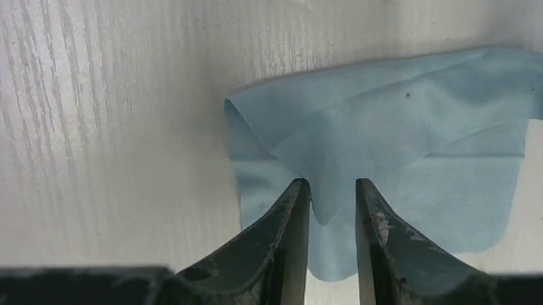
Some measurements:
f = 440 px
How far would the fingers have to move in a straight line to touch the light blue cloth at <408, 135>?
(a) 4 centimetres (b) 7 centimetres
a
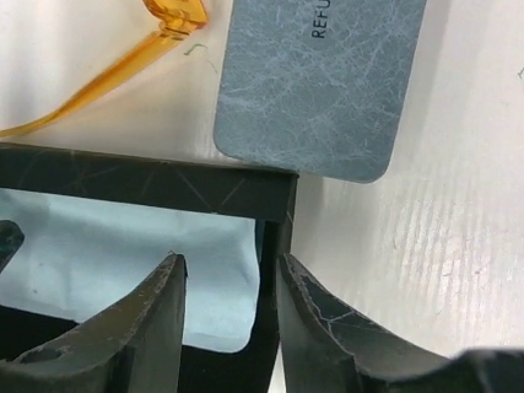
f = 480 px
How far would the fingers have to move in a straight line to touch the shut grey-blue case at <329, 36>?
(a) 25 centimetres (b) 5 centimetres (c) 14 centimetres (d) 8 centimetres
d
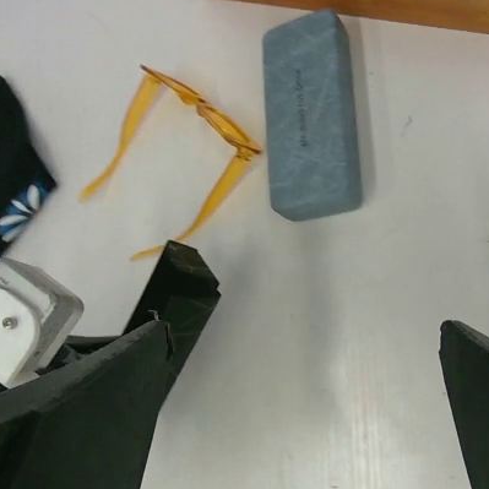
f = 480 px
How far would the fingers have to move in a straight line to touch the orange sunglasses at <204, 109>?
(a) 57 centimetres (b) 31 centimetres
b
